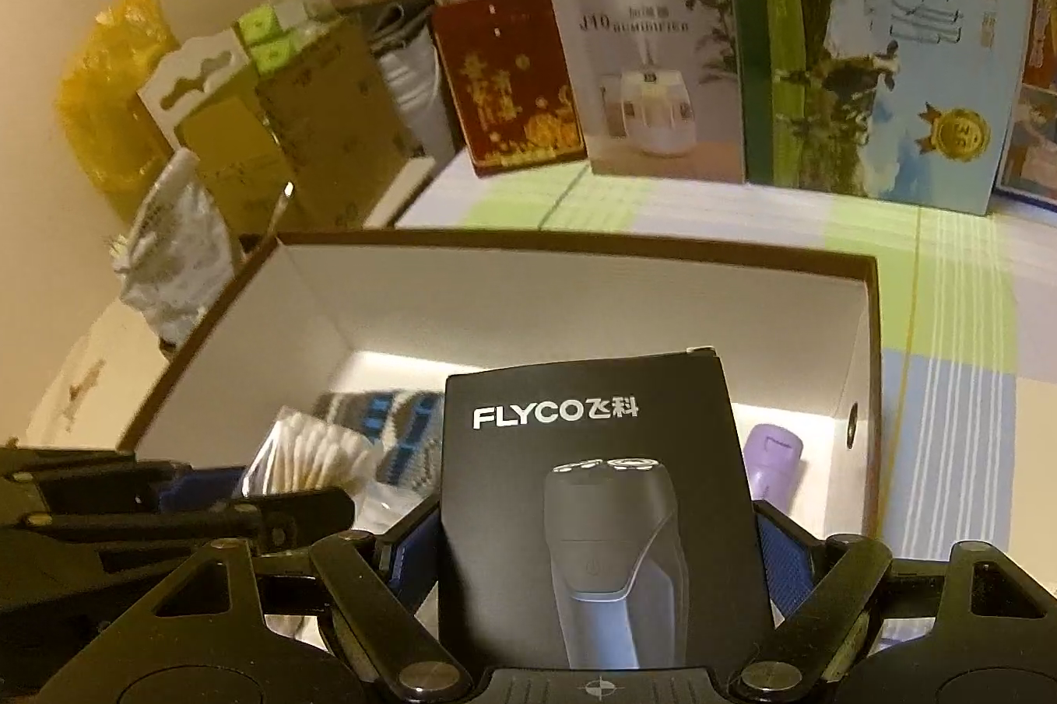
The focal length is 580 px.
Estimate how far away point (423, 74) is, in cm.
118.1
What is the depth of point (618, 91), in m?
0.408
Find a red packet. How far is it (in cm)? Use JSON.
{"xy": [499, 46], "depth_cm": 41.0}
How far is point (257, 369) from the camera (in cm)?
31.7
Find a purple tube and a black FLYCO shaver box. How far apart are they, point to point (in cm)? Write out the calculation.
Purple tube: at (771, 450), depth ≈ 26.9 cm
Black FLYCO shaver box: at (598, 516), depth ≈ 11.8 cm
Offset in the image plane ≈ 8.4 cm
Depth offset = 26.9 - 11.8 = 15.1 cm
Straight-line distance = √(offset in the image plane² + depth offset²) = √(8.4² + 15.1²) = 17.3 cm
